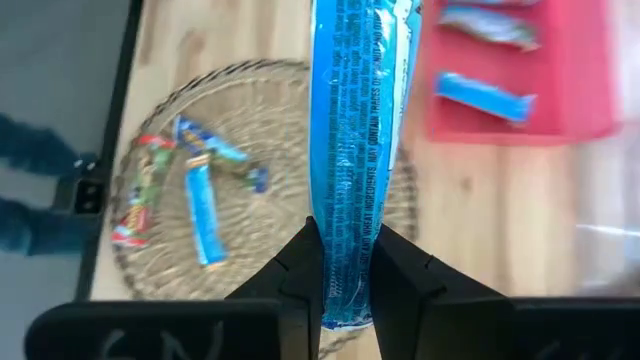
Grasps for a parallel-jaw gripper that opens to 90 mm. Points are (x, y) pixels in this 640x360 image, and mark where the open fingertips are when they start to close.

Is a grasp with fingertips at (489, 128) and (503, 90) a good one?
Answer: Yes

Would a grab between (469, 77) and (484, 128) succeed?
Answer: Yes

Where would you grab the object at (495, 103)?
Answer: [[466, 124], [492, 81]]

